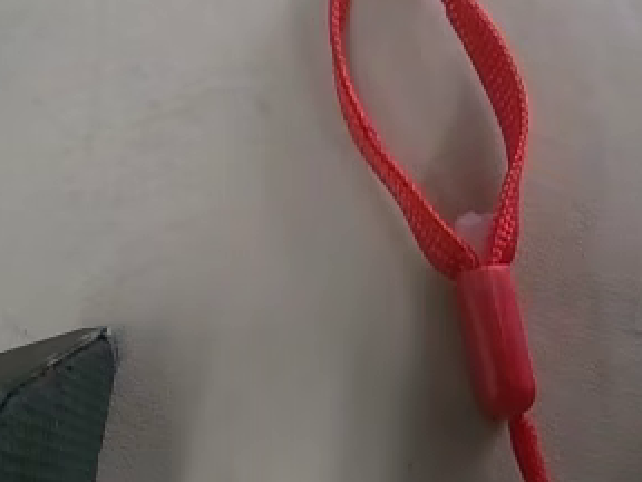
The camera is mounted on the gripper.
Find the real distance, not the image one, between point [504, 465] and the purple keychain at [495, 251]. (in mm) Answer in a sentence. I can't tell, because I don't see any purple keychain.
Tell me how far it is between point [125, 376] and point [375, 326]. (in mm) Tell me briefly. Around 30 mm.
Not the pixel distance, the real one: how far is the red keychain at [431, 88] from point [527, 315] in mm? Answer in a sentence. It comes to 32 mm.
